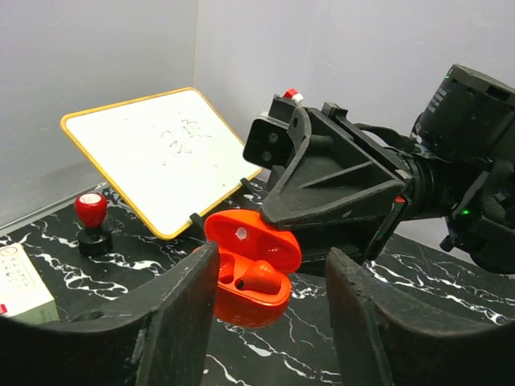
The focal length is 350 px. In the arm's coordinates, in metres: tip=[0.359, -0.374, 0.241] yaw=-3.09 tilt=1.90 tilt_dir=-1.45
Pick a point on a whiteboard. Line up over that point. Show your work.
Whiteboard: pixel (164, 149)
Where the gripper would land: (267, 266)
Error right in the image ≈ -0.152 m
Error up in the image ≈ 0.384 m
Image right, in the arm's axes = (cos(yaw), sin(yaw)) = (cos(-3.09), sin(-3.09)) = (-0.999, -0.052)
Image up, in the arm's axes = (-sin(yaw), cos(yaw)) = (0.052, -0.999)
Move = error right × image right + error up × image up = -0.152 × (-0.999, -0.052) + 0.384 × (0.052, -0.999) = (0.172, -0.376) m
Target = tip + move = (0.359, -0.374) + (0.172, -0.376) = (0.531, -0.750) m
Length of the move = √(0.172² + (-0.376)²) = 0.413 m
Lined up already (within 0.02 m)? 0.413 ≥ 0.02, so no
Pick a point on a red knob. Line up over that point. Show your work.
Red knob: pixel (90, 205)
Where the gripper would land: (267, 266)
Error right in the image ≈ -0.195 m
Error up in the image ≈ 0.231 m
Image right, in the arm's axes = (cos(yaw), sin(yaw)) = (cos(-3.09), sin(-3.09)) = (-0.999, -0.052)
Image up, in the arm's axes = (-sin(yaw), cos(yaw)) = (0.052, -0.999)
Move = error right × image right + error up × image up = -0.195 × (-0.999, -0.052) + 0.231 × (0.052, -0.999) = (0.207, -0.221) m
Target = tip + move = (0.359, -0.374) + (0.207, -0.221) = (0.566, -0.595) m
Length of the move = √(0.207² + (-0.221)²) = 0.303 m
Lined up already (within 0.02 m)? 0.303 ≥ 0.02, so no
